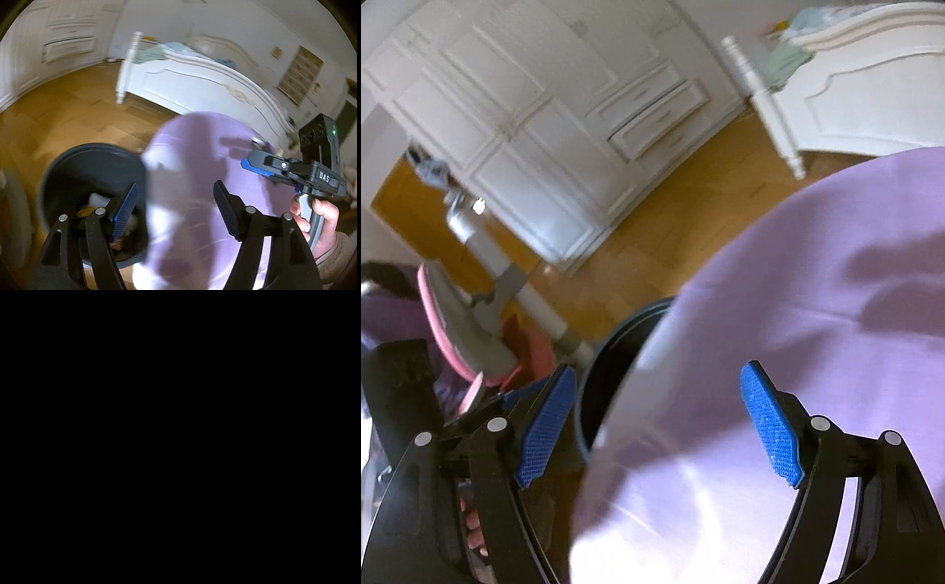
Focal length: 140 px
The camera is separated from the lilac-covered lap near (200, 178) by 8 inches.
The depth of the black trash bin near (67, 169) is 9 inches.
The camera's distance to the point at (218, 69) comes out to 30 inches.
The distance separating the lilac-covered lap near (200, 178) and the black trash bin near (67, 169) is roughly 11 inches.
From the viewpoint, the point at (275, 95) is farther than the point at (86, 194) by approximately 66 inches.
